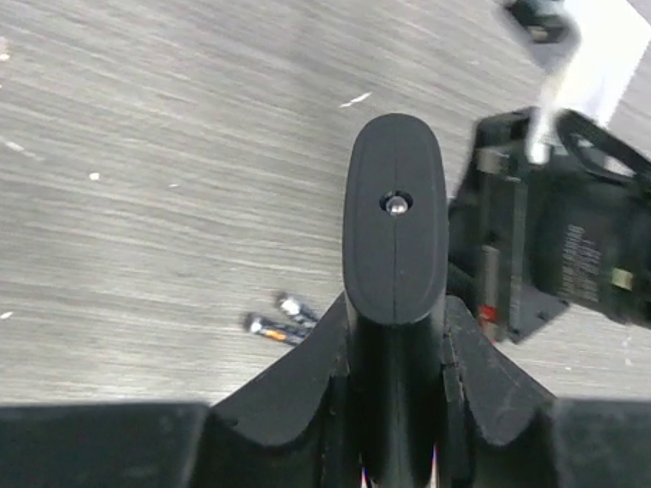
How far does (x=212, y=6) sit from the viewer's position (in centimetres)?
34.7

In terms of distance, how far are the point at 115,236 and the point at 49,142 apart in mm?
52

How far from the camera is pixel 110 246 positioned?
0.312 metres

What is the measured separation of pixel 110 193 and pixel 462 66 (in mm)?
257

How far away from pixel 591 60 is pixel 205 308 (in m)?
0.220

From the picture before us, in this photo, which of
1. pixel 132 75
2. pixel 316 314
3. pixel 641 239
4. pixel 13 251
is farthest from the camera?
pixel 316 314

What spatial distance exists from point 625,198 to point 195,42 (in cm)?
23.6

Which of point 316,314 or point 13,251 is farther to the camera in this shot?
point 316,314

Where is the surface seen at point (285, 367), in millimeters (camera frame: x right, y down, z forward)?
(-6, 19, 99)

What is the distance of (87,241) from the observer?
1.009 ft

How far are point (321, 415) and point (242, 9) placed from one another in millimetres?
317

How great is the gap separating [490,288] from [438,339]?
18.2 cm

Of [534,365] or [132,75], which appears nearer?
[132,75]

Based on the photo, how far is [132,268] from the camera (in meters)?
0.316

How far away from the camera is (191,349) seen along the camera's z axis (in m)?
0.325

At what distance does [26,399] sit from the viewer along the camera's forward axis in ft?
0.953

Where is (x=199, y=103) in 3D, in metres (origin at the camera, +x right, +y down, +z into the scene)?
(-0.066, -0.075, 0.339)

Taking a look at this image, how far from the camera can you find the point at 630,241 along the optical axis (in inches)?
8.52

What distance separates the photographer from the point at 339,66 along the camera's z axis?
15.09 inches

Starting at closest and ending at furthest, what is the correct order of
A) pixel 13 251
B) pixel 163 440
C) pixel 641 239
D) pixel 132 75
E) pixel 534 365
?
pixel 163 440 < pixel 641 239 < pixel 13 251 < pixel 132 75 < pixel 534 365

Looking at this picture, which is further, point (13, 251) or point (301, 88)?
point (301, 88)

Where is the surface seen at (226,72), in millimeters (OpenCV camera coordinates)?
(-53, -95, 348)

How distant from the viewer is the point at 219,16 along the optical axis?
1.143 feet
